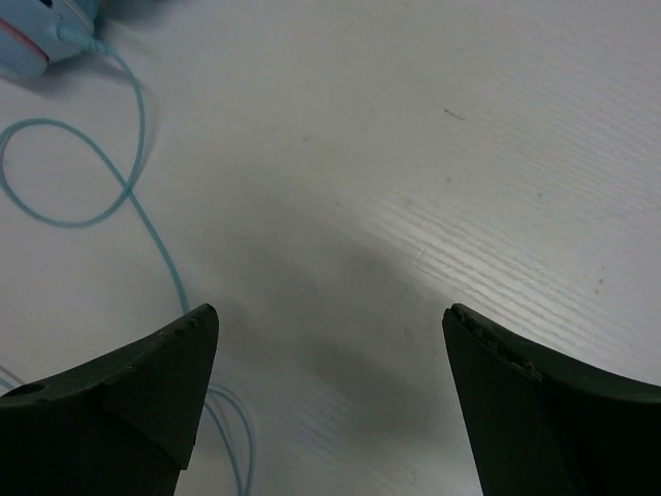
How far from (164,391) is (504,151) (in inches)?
6.34

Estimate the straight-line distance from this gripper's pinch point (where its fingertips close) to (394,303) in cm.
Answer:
4.2

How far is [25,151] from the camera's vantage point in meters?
0.20

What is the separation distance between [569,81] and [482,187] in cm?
6.0

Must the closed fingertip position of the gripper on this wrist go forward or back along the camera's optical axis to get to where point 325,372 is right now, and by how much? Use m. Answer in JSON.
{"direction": "forward", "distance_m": 0.033}

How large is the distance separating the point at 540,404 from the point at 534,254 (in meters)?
0.11

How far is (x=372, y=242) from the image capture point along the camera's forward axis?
0.18 meters

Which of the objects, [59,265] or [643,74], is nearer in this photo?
[643,74]

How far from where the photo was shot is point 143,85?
0.655 ft

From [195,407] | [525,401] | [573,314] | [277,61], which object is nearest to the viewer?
[525,401]

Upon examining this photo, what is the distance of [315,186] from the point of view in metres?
0.19

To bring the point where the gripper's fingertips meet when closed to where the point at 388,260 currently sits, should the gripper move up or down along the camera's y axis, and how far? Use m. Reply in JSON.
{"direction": "up", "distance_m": 0.019}

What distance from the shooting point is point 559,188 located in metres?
0.17

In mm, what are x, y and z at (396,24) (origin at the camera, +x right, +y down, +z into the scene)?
(28, -105, 187)

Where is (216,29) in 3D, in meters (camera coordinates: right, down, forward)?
(-0.058, -0.108, 0.197)

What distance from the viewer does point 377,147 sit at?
0.606ft

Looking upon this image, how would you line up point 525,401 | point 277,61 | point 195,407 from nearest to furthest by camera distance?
point 525,401
point 195,407
point 277,61

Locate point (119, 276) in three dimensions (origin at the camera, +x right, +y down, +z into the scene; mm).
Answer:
(-105, 12, 195)

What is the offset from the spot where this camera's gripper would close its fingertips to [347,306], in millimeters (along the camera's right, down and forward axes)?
(7, 2, 34)

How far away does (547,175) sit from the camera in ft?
0.58

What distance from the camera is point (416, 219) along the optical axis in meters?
0.18

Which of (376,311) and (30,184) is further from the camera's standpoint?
(30,184)

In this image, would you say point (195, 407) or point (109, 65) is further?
point (109, 65)

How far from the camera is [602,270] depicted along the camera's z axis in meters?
0.17

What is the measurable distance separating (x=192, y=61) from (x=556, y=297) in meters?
0.20

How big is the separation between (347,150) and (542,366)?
0.13 m

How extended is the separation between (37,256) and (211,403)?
0.12 m
